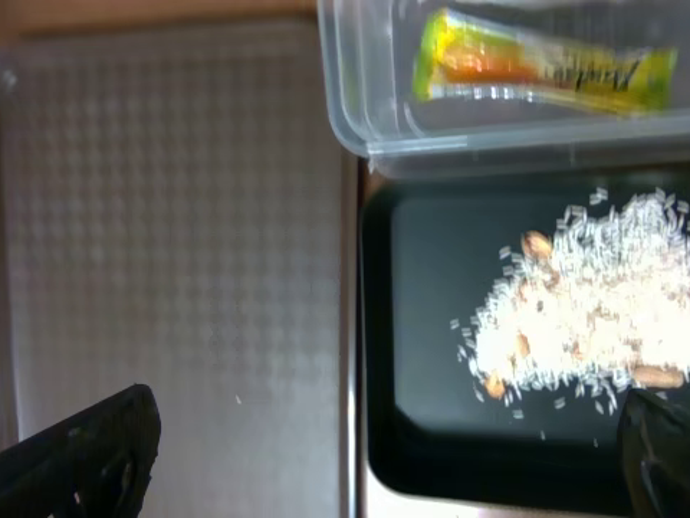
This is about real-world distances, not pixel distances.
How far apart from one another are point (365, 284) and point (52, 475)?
0.23 meters

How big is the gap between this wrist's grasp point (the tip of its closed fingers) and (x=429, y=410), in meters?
0.23

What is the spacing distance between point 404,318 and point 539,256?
9.3 centimetres

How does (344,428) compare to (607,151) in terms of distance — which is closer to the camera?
(607,151)

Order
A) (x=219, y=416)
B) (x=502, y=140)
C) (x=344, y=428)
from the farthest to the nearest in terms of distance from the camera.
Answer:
(x=219, y=416) > (x=344, y=428) > (x=502, y=140)

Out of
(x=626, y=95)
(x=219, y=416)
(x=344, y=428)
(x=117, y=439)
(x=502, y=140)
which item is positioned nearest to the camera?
(x=117, y=439)

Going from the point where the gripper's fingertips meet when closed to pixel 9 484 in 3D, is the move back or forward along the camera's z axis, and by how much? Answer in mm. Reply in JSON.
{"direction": "back", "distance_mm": 31}

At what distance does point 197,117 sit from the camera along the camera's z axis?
0.33 meters

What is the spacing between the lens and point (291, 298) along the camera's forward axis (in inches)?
12.73

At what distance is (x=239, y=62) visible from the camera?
0.32 m

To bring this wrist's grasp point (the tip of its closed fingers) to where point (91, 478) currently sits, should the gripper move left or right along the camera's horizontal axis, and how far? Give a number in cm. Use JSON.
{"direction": "left", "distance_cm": 4.9}

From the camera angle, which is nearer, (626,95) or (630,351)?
(626,95)

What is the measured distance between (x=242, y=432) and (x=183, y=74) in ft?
0.84

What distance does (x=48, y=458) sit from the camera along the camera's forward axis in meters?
0.07

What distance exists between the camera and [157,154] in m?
0.34

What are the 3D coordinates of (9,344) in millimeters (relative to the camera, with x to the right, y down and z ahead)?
(-268, 69, 394)

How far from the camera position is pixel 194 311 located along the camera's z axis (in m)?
0.34

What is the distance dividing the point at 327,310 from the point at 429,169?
11.5cm

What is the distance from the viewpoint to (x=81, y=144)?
358mm

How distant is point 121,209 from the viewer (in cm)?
35.4

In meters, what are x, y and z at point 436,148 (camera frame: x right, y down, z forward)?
(0.038, -0.045, 0.188)

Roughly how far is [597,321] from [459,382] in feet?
0.30

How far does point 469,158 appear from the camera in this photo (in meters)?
0.28

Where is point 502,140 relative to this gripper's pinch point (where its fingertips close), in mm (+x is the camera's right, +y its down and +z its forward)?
(59, -84, 96)

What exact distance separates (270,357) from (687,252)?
27.0 centimetres

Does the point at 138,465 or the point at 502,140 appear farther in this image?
the point at 502,140

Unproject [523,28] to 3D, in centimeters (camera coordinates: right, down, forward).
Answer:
(10.2, -13.2, 25.7)
